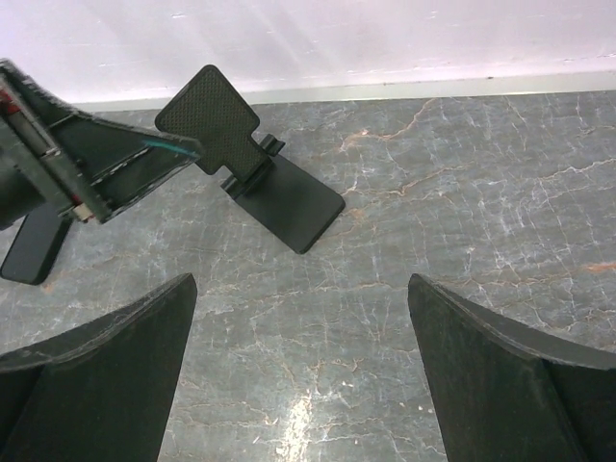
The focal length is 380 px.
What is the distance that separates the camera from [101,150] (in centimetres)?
23.2

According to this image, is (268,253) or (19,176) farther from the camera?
(268,253)

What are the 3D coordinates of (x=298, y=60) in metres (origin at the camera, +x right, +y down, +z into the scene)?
(-0.008, -0.196, 0.428)

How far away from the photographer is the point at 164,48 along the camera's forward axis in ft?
1.508

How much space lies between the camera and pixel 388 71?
413mm

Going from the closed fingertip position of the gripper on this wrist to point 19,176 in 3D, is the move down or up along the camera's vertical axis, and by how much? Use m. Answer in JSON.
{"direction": "up", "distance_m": 0.054}

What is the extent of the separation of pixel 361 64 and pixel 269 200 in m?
0.182

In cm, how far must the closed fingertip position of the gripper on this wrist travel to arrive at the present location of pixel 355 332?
18.6

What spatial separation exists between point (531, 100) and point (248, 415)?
1.251 ft

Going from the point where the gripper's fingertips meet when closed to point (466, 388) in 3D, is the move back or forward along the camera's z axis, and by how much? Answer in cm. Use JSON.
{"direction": "back", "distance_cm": 5.1}

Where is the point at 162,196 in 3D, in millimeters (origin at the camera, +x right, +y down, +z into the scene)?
(-174, -42, 454)

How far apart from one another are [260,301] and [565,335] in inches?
9.75

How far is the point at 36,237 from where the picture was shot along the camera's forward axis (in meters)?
0.486

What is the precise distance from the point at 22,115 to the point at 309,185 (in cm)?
24.1

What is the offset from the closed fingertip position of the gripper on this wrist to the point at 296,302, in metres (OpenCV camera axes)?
(-0.007, 0.044, 0.197)

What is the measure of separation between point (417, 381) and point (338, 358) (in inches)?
2.56

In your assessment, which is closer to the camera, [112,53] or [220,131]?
[220,131]

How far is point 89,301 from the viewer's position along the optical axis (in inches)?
16.84

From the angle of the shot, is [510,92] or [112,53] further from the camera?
[112,53]

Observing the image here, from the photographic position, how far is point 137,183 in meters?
0.251

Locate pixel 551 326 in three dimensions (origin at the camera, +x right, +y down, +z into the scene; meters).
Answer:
(0.180, 0.070, 0.274)

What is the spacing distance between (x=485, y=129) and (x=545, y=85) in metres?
0.071

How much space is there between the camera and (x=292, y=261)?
1.192 feet

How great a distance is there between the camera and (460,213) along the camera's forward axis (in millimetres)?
328

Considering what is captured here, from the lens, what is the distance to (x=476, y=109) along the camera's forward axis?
0.362 metres

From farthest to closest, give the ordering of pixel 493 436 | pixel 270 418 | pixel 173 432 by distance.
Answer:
1. pixel 173 432
2. pixel 270 418
3. pixel 493 436

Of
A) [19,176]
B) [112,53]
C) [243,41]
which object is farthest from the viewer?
[112,53]
